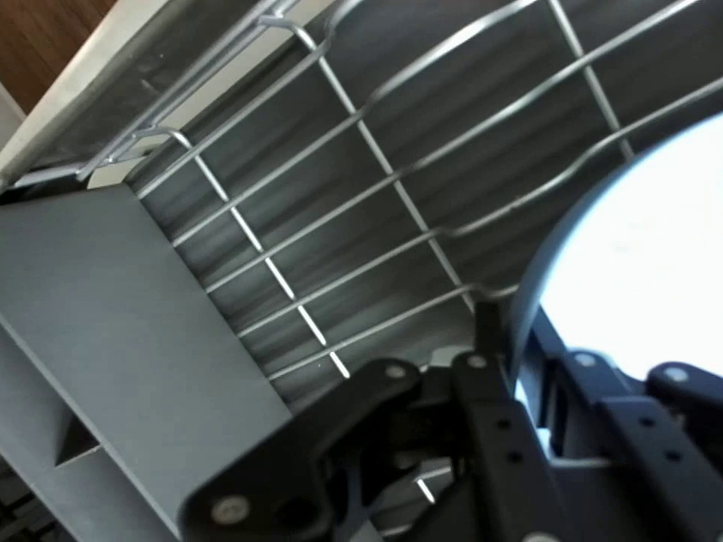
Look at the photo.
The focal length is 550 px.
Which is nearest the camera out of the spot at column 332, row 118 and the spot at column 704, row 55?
The spot at column 704, row 55.
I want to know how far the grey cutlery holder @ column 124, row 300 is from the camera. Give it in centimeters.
26.2 cm.
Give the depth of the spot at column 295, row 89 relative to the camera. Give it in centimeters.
25.1 cm.
